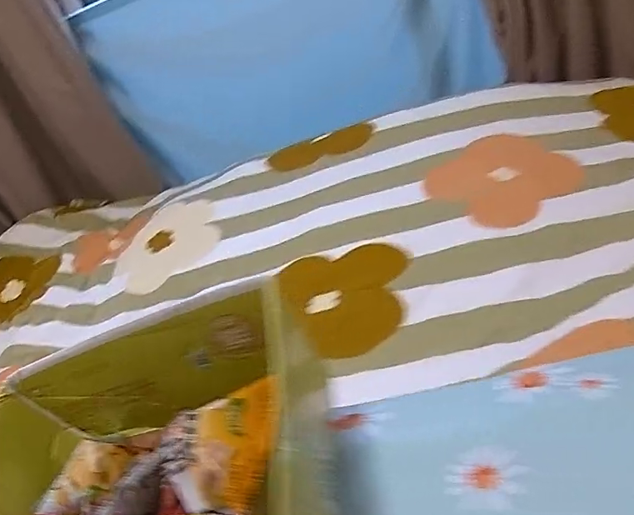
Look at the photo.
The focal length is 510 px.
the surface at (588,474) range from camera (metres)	0.291
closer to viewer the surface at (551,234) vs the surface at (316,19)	surface at (551,234)
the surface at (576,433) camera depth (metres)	0.318
